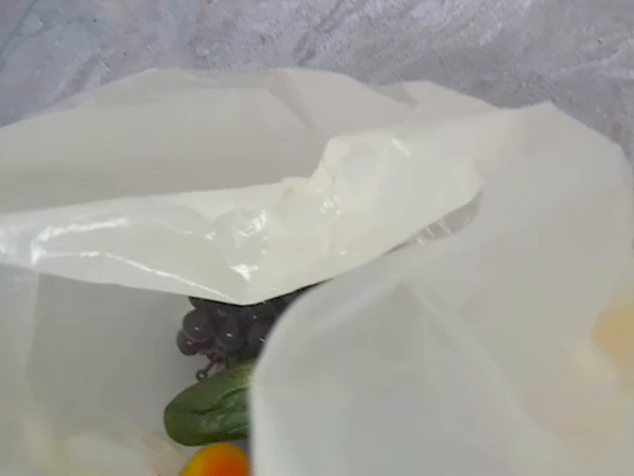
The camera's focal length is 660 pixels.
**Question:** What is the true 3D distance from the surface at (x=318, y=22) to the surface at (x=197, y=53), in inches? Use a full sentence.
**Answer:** In the real scene, the surface at (x=318, y=22) and the surface at (x=197, y=53) are separated by 3.9in, point to point.

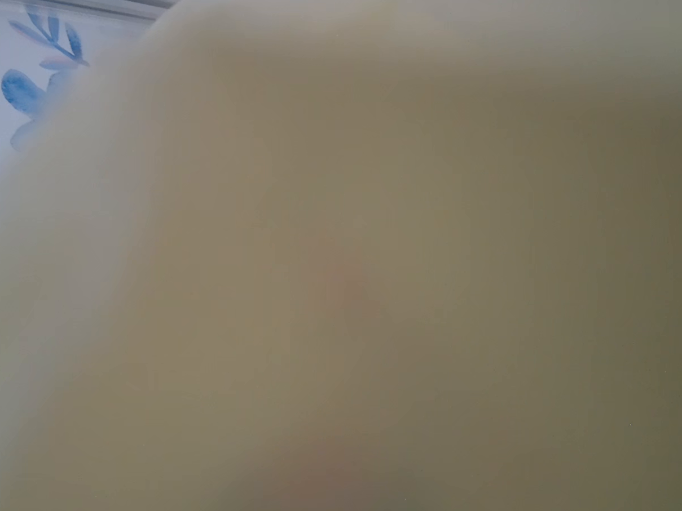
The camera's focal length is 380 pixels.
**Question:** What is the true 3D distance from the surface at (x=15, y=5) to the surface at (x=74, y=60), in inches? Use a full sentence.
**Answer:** In the real scene, the surface at (x=15, y=5) and the surface at (x=74, y=60) are separated by 3.0in, point to point.

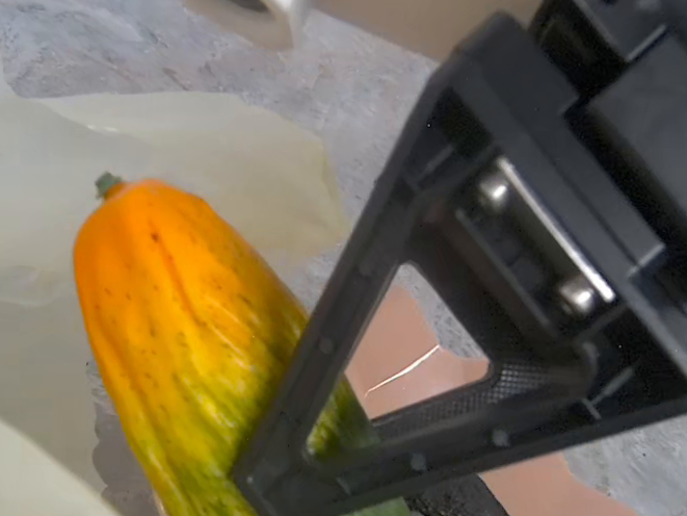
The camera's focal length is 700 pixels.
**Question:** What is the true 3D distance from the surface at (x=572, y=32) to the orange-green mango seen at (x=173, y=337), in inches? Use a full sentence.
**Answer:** In the real scene, the surface at (x=572, y=32) and the orange-green mango seen at (x=173, y=337) are separated by 3.4in, point to point.

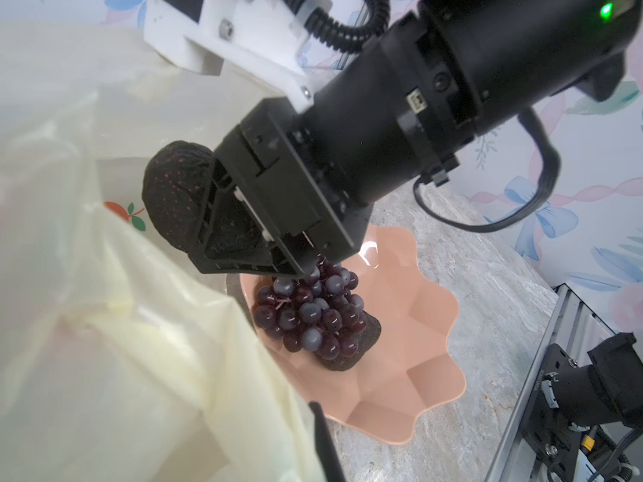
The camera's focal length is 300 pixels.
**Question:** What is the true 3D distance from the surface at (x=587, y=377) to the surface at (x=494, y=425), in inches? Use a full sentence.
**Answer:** In the real scene, the surface at (x=587, y=377) and the surface at (x=494, y=425) are separated by 5.3in, point to point.

